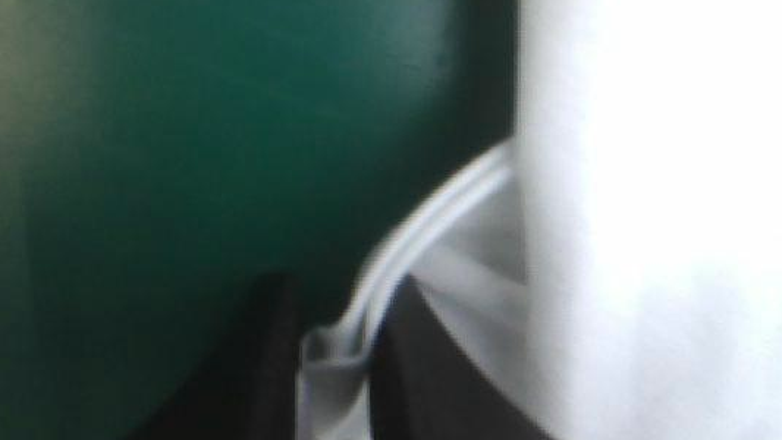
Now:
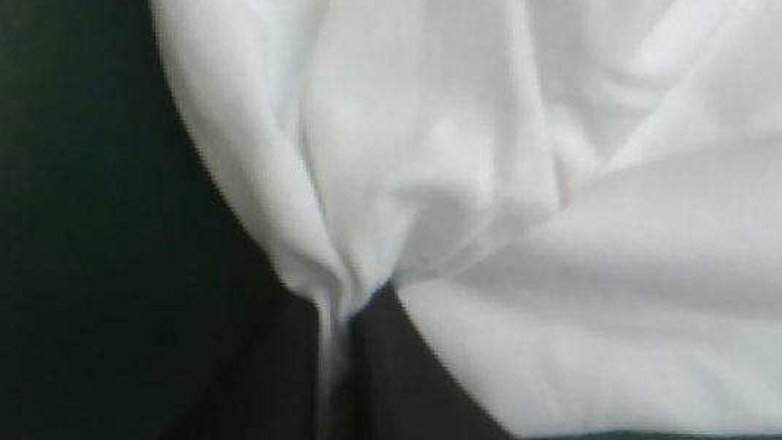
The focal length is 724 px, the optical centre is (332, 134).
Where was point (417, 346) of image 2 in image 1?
on the gripper
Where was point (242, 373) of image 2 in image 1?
on the gripper
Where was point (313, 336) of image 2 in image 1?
on the gripper
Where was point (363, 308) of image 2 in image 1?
on the gripper
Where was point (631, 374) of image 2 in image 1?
out of view
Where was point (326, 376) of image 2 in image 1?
on the gripper
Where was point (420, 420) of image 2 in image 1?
on the gripper
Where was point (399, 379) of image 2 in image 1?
on the gripper
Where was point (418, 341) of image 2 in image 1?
on the gripper
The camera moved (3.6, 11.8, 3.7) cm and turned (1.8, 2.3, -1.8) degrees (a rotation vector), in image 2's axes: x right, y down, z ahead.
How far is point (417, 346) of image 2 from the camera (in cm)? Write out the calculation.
Match in image 1: it moves with the camera, so can't triangulate
Estimated depth ≈ 9.2 cm
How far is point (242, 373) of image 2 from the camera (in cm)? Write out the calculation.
Match in image 1: it moves with the camera, so can't triangulate
Estimated depth ≈ 8.5 cm
